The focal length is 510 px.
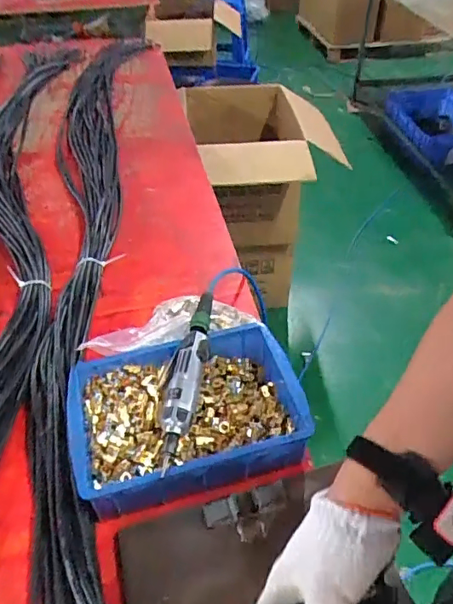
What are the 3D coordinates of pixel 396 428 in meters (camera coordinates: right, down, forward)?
(0.140, 0.104, 0.424)

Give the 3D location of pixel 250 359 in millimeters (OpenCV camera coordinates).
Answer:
(36, 86, 773)

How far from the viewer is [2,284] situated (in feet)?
3.091

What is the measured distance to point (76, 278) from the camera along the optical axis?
919 mm

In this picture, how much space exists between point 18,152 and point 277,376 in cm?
97.8

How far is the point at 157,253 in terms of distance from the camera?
1076 millimetres

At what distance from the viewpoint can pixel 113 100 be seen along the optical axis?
1.482 metres

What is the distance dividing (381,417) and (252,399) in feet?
1.022

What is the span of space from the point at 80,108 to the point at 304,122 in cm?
95.6

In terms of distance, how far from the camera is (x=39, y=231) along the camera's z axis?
41.84 inches

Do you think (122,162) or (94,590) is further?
(122,162)

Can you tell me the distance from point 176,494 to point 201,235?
0.592 m

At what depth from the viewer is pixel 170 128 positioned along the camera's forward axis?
140.6 cm

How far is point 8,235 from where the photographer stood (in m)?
1.031

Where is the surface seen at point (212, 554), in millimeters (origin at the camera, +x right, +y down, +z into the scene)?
(-16, 293, 603)

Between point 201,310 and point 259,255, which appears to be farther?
point 259,255

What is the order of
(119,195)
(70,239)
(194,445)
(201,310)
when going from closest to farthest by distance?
(194,445), (201,310), (70,239), (119,195)

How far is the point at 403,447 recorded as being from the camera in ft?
1.389

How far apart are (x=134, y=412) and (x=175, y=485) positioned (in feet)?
0.344

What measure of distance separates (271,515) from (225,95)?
161.9 cm

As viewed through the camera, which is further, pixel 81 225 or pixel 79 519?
pixel 81 225

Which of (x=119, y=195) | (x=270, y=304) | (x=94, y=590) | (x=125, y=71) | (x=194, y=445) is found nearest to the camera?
(x=94, y=590)

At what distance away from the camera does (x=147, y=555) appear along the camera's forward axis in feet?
1.972
